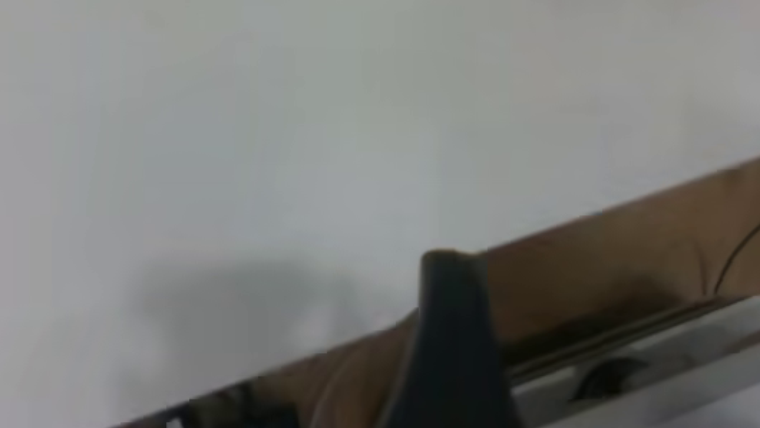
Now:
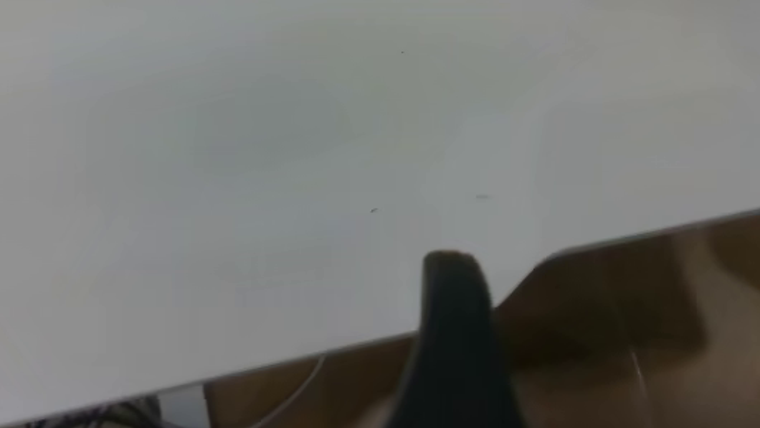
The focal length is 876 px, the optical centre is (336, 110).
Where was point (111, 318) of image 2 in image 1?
[81, 367]
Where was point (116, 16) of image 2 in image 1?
[39, 81]
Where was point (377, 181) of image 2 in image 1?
[302, 216]
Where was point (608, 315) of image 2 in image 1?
hidden
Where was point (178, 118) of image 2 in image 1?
[114, 177]
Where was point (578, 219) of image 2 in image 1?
[475, 229]
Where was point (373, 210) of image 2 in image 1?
[300, 243]
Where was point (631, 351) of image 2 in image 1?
hidden
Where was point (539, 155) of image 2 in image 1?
[440, 176]
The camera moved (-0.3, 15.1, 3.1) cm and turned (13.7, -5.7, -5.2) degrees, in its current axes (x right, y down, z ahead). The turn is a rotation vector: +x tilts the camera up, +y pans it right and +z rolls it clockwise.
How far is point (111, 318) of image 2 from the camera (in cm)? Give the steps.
Match in image 1: (81, 367)
Lens distortion: small
Without the rotation = (81, 367) rotated by (-13.7, 5.7, 5.2) degrees = (119, 582)
Disparity in y = 582 - 318 = 264 px
Pixels from centre = 582 - 110 = 472 px
Depth = (focal length * move down - pixels from centre * move ahead) / disparity = (876 * 15.1 - 472 * 3.1) / 264 = (13227.6 - 1463.2) / 264 = 11764.4 / 264 = 44.6 cm
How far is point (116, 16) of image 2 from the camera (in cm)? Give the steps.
Match in image 1: (39, 81)
Lens distortion: small
Without the rotation = (39, 81) rotated by (-13.7, 5.7, 5.2) degrees = (124, 268)
Disparity in y = 268 - 16 = 252 px
Pixels from centre = 268 - 110 = 158 px
Depth = (focal length * move down - pixels from centre * move ahead) / disparity = (876 * 15.1 - 158 * 3.1) / 252 = (13227.6 - 489.8) / 252 = 12737.8 / 252 = 50.5 cm
